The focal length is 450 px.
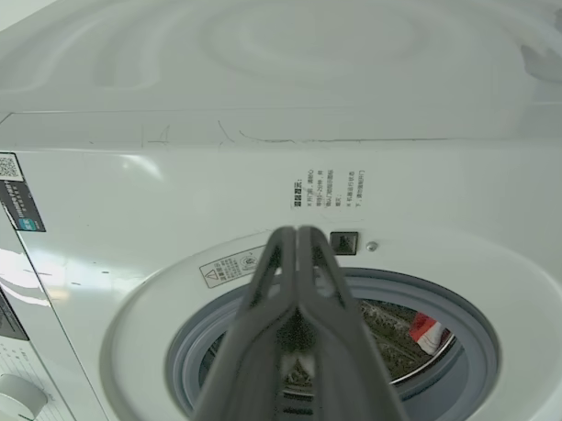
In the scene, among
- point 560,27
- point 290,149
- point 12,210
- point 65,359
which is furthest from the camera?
point 560,27

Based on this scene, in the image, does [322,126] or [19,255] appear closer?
[322,126]

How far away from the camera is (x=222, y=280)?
1.240 ft

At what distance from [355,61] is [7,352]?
42.3cm

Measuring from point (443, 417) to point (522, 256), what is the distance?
0.273 meters

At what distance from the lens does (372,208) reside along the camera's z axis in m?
0.306

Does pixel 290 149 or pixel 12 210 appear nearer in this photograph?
pixel 290 149

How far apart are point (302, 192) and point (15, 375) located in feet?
1.214

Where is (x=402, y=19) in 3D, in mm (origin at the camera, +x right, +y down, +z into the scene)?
(140, -222, 523)

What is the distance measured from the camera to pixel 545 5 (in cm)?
58.2

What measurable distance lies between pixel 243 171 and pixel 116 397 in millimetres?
322

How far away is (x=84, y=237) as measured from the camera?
0.328m

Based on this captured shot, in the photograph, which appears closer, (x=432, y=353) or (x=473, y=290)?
(x=473, y=290)

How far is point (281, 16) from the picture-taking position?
53.6cm

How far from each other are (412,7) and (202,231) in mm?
433

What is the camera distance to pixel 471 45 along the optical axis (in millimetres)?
436

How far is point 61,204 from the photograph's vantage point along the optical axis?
31.1 centimetres

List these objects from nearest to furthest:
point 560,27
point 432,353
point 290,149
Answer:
point 290,149
point 560,27
point 432,353

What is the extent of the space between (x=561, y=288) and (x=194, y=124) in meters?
0.309

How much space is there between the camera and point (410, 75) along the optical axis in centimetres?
36.8

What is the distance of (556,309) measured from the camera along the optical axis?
15.46 inches

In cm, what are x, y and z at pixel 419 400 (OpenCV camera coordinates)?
(17.3, 23.9, 56.3)

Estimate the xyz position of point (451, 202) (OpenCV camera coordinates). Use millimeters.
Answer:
(114, -6, 303)
